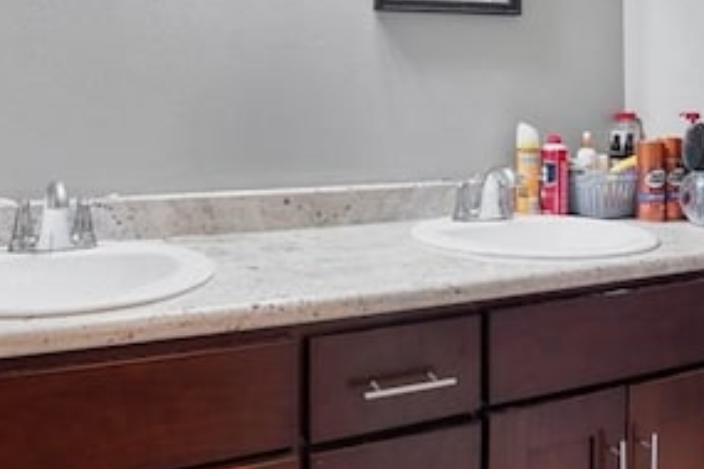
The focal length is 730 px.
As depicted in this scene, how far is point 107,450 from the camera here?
0.94 metres

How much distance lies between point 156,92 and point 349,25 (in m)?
0.46

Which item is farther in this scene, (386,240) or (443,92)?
(443,92)

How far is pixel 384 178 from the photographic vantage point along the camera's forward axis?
1.67m

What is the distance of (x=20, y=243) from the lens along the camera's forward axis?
1.25 meters

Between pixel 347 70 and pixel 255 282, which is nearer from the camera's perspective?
pixel 255 282

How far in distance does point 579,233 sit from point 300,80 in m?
0.69

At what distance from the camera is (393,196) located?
1.66 meters

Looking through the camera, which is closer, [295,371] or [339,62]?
[295,371]

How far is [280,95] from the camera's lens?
154 centimetres

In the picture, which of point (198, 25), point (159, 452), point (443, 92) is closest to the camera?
point (159, 452)

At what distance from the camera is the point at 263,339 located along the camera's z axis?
1013 mm

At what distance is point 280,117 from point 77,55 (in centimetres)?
43

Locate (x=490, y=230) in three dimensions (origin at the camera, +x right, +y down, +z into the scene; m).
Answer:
(0.30, -0.02, 1.58)

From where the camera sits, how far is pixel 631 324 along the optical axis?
1.29 m

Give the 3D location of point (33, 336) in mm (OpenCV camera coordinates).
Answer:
(-366, 112, 857)

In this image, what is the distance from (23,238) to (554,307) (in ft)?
2.95

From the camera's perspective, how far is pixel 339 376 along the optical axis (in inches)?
42.0

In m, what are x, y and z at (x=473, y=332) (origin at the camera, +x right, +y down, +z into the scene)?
(0.19, 0.14, 1.16)

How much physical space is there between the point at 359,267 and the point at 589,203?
76 centimetres

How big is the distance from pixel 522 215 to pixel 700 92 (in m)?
0.53

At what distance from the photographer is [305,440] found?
3.49 ft

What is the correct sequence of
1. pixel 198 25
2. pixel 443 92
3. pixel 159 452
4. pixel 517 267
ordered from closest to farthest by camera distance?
pixel 159 452 → pixel 517 267 → pixel 198 25 → pixel 443 92
